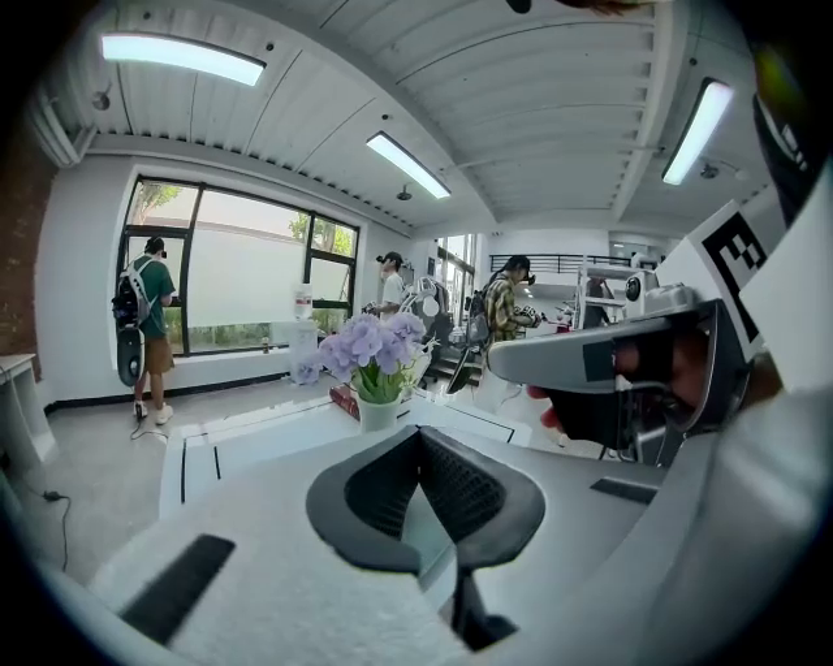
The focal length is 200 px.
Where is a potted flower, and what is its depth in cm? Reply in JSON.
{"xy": [371, 354], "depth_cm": 21.2}
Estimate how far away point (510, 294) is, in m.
1.342
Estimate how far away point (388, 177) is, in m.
2.301
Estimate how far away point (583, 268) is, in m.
2.004
